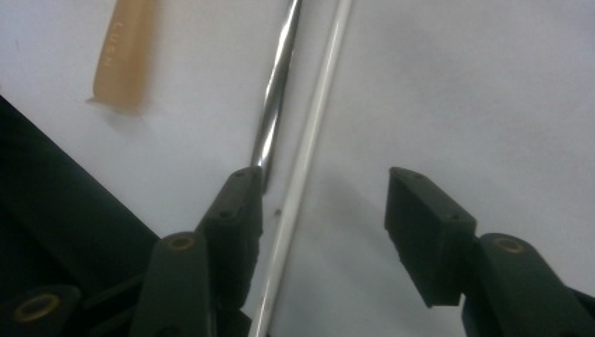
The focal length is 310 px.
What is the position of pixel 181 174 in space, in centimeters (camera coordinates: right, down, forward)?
(-5.3, 0.3, 14.1)

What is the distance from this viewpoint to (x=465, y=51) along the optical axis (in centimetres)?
13.7

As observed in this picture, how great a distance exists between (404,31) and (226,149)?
0.321 ft

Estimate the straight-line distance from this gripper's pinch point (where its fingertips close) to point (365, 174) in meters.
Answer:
0.034

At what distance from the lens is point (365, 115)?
0.455 feet

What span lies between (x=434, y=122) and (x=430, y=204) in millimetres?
73

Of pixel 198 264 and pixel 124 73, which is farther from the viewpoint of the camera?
pixel 124 73

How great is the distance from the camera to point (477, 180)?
13.6cm

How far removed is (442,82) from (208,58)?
108mm

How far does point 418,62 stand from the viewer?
13.8 centimetres

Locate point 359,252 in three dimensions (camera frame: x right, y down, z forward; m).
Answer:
(0.028, 0.038, 0.138)

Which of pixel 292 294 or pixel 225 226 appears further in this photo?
pixel 292 294

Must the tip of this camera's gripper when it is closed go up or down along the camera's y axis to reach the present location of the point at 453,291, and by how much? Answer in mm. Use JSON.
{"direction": "down", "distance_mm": 23}

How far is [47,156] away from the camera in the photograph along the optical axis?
6.39 inches

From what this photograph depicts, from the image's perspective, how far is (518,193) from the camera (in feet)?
0.443

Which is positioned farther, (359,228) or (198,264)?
(359,228)

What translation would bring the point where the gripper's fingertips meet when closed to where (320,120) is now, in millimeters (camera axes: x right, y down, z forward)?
(2, -29, 27)

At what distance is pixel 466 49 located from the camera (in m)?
0.137

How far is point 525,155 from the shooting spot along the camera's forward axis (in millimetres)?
135

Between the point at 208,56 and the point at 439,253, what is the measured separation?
0.413ft

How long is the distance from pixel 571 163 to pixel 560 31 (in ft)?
0.194

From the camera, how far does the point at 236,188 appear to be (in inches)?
3.38

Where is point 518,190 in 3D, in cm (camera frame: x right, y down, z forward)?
(9.9, 1.0, 13.5)

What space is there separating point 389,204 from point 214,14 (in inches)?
4.60

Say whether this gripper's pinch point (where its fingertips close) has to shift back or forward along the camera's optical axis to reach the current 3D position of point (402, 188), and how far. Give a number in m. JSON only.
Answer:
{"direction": "back", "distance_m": 0.023}
